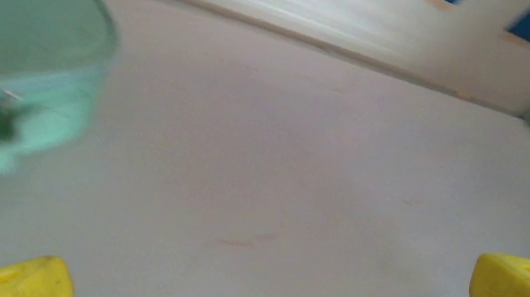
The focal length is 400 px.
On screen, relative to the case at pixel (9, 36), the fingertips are lower.
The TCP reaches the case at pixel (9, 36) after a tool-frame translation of 6.2 inches to the left, 0.7 inches up and 6.7 inches forward.
